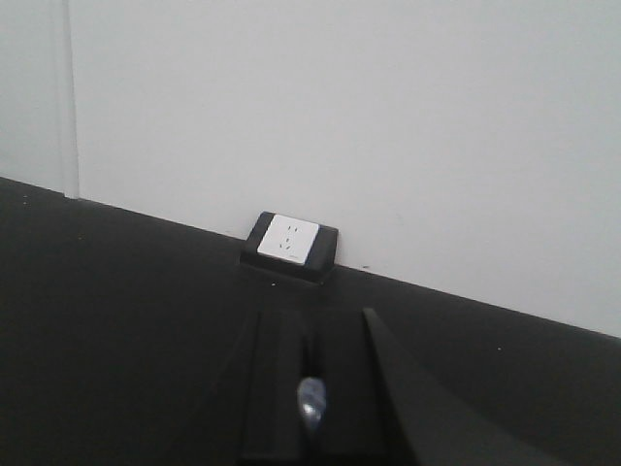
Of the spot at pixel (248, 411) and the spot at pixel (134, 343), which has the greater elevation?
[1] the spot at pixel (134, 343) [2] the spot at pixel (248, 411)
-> 2
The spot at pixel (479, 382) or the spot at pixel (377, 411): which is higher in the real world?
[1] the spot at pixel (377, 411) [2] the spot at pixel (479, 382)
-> 1
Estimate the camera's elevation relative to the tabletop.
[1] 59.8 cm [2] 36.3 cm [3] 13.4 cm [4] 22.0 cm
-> 2
